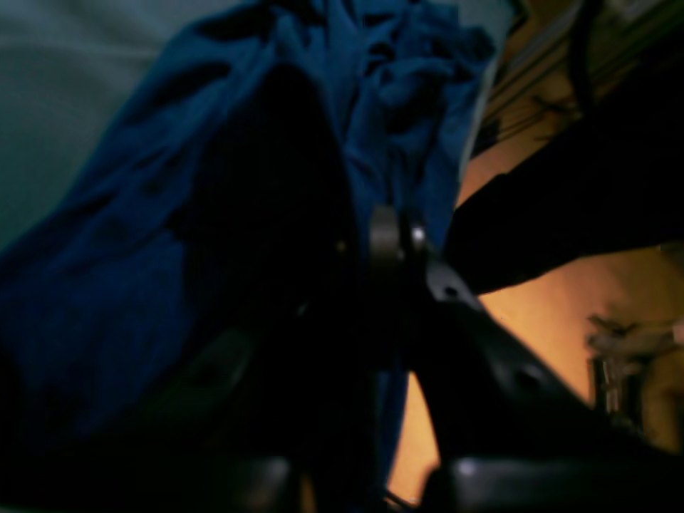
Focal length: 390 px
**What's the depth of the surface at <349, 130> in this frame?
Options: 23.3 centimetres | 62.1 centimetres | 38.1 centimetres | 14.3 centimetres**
23.3 centimetres

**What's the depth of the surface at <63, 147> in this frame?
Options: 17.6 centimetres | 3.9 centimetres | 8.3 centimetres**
17.6 centimetres

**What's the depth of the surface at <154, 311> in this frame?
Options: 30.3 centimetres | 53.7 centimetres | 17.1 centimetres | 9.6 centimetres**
17.1 centimetres

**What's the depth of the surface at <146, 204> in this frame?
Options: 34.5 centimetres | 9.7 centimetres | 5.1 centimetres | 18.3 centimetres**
18.3 centimetres

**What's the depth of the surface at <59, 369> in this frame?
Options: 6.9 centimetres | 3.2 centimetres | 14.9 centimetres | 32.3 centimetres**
14.9 centimetres

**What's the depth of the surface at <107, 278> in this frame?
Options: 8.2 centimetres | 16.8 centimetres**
16.8 centimetres

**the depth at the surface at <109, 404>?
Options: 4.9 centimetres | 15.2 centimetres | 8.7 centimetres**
15.2 centimetres

